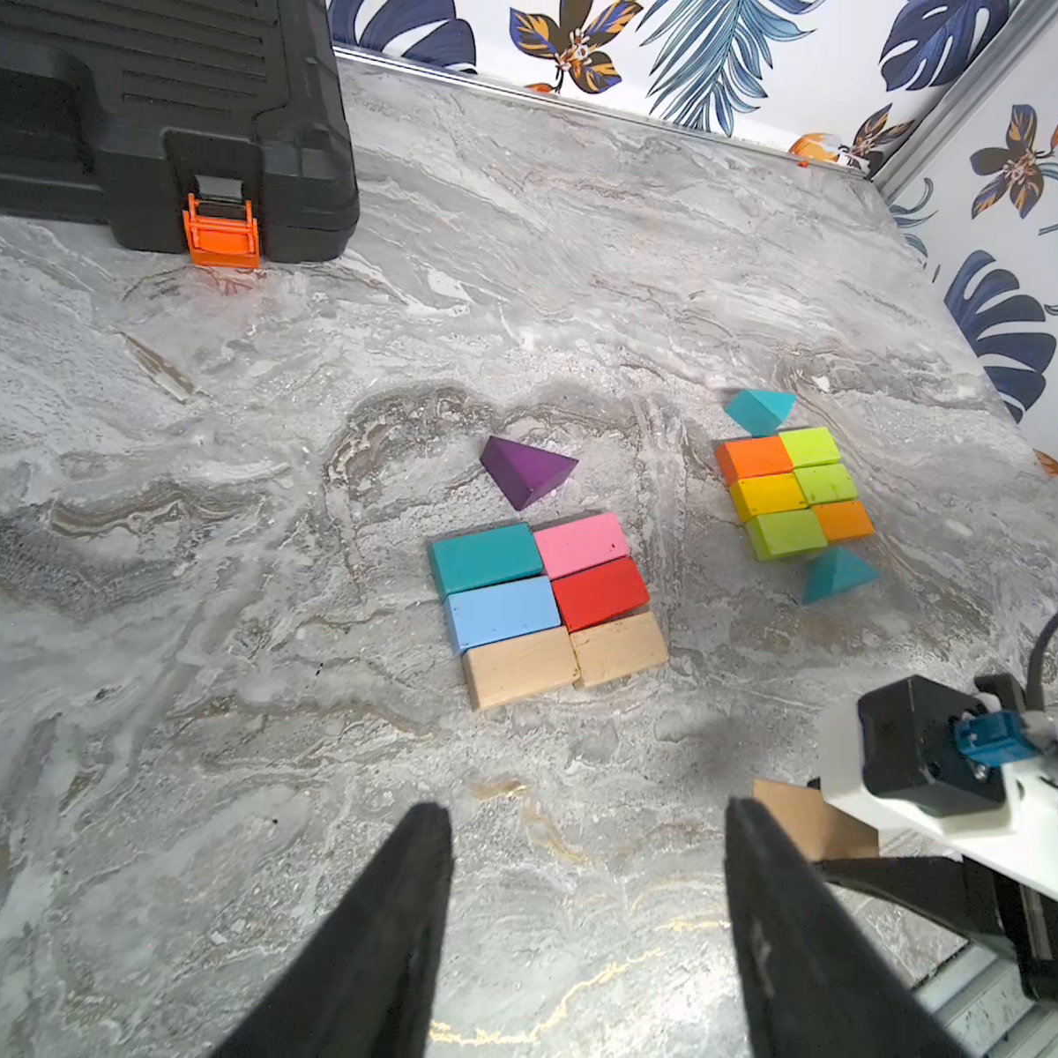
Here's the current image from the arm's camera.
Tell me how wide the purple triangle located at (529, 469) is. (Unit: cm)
5.0cm
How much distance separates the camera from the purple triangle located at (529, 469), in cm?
37.5cm
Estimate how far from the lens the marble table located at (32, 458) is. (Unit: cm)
28.3cm
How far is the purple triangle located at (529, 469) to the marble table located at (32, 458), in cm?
24.6cm
